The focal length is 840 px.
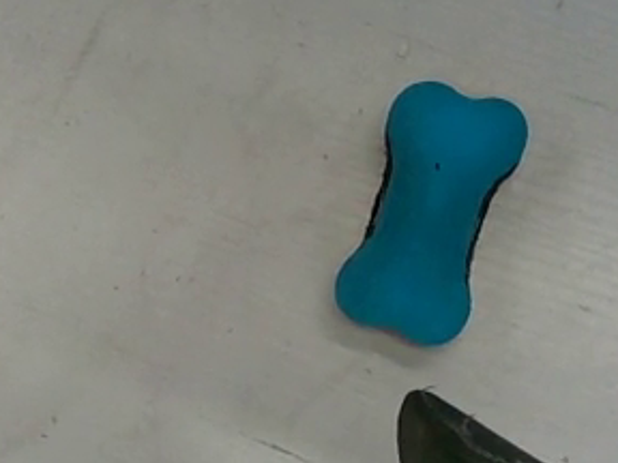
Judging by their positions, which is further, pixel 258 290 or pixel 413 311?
pixel 258 290

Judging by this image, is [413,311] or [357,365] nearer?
[413,311]

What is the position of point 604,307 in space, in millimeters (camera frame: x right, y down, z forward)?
(86, 23, 256)

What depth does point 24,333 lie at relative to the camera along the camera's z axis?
0.276 metres

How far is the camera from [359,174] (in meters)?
0.269

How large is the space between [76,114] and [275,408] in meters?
0.119

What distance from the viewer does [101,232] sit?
27.7 centimetres

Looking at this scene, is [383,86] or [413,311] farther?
[383,86]

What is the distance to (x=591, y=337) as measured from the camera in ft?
0.839

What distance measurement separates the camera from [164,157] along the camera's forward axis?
0.908 ft

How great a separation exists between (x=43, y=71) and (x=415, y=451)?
0.203 meters

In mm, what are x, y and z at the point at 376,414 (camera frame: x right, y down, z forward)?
(21, 57, 260)

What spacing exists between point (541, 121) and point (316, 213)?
0.072 metres

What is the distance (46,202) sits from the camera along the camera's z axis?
280mm

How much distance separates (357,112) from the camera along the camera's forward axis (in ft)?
0.889

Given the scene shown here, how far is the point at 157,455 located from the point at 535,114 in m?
0.158

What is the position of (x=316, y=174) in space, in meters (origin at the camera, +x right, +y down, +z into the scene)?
(0.002, -0.017, 0.270)

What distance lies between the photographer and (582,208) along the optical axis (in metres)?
0.260

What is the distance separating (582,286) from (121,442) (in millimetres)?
152

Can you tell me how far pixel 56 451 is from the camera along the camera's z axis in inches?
10.66

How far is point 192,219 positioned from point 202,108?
3.7 cm
